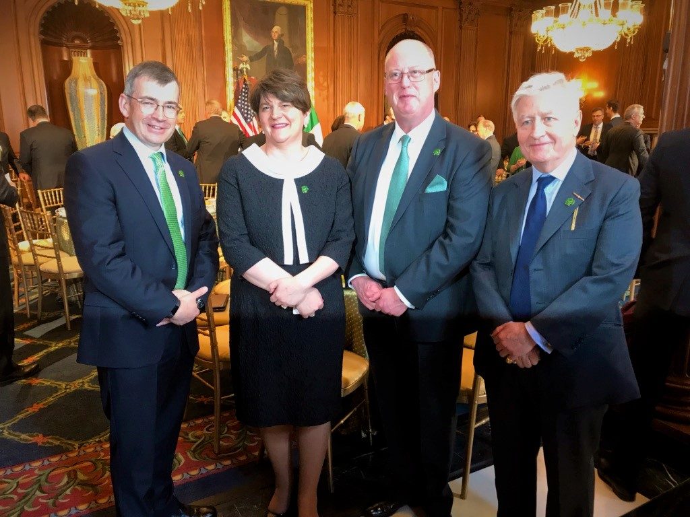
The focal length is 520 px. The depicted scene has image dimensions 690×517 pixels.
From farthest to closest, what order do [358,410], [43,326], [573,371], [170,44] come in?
[170,44], [43,326], [358,410], [573,371]

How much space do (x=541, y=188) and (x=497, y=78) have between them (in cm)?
1154

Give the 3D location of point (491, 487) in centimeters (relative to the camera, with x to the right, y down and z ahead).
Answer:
(68, 105, 240)

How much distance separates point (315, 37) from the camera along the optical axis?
32.7 ft

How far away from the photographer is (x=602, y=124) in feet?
28.3

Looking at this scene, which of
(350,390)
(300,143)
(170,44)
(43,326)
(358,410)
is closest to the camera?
(300,143)

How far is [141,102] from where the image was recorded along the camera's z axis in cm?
166

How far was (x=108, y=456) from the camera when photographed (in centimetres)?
266

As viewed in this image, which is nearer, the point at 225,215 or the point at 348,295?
the point at 225,215

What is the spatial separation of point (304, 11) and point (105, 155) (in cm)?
919

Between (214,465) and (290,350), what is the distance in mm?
1072

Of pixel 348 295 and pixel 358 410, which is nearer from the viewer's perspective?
pixel 348 295

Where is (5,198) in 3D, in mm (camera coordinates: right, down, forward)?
(-2165, -380, 3320)

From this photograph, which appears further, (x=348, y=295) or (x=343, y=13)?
(x=343, y=13)

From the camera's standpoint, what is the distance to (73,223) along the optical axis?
5.36 ft

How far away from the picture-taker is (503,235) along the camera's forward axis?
1682mm

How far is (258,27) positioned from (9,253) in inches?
291

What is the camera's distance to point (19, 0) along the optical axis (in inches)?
310

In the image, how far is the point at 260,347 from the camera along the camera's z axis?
1887 millimetres

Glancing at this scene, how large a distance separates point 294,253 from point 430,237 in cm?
48

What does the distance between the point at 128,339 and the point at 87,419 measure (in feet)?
5.50

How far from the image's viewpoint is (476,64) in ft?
38.5

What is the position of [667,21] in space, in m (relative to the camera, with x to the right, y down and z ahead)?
(5.95, -4.38, 9.62)
